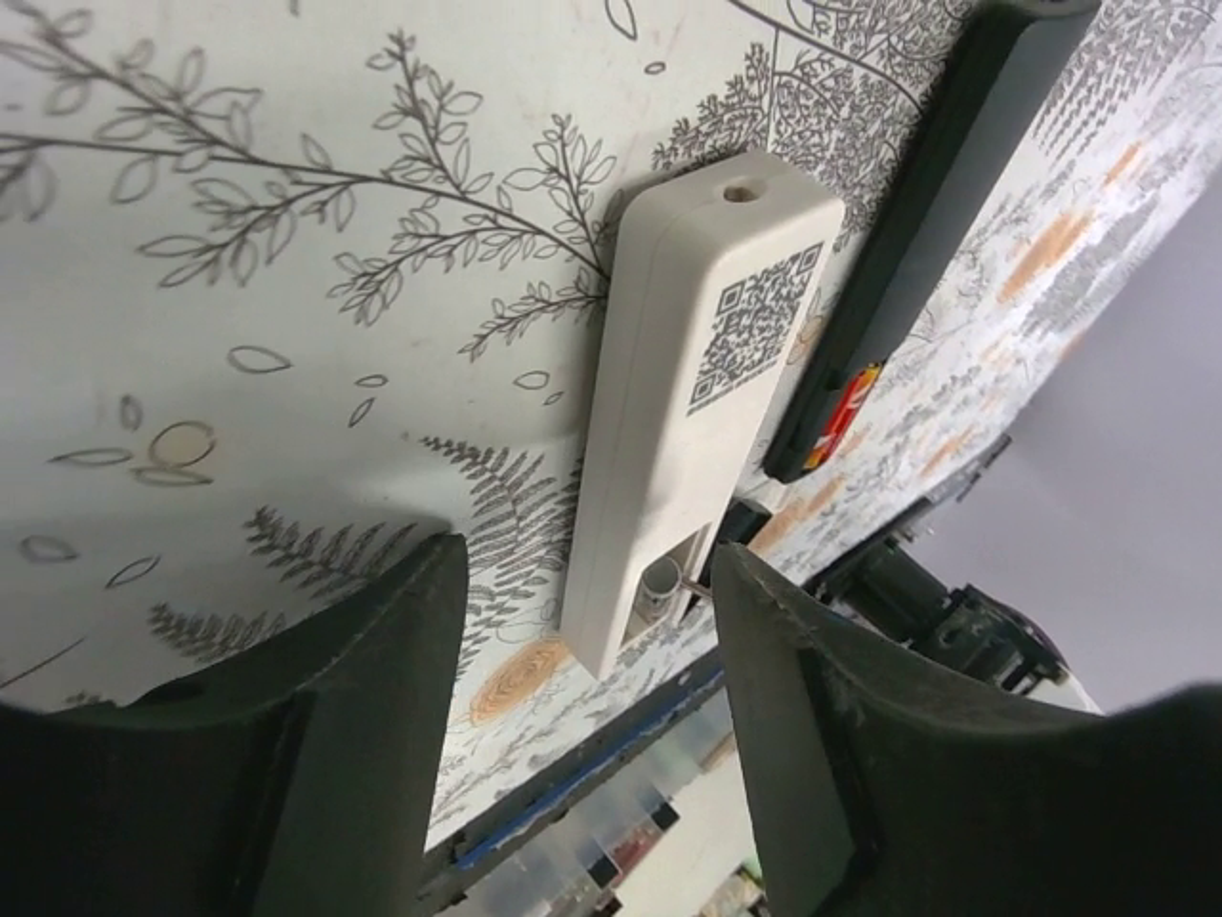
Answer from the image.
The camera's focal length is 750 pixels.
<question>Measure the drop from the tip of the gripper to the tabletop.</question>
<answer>2.0 centimetres</answer>
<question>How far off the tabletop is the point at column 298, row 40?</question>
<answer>0.0 centimetres</answer>
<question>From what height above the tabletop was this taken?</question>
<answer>7.4 centimetres</answer>
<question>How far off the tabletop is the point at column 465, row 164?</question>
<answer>0.0 centimetres</answer>
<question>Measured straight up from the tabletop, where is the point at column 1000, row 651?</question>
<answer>11.5 centimetres</answer>
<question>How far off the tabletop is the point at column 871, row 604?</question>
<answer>3.1 centimetres</answer>
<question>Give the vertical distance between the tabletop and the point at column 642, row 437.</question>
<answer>1.7 centimetres</answer>
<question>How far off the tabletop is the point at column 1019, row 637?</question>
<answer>11.8 centimetres</answer>
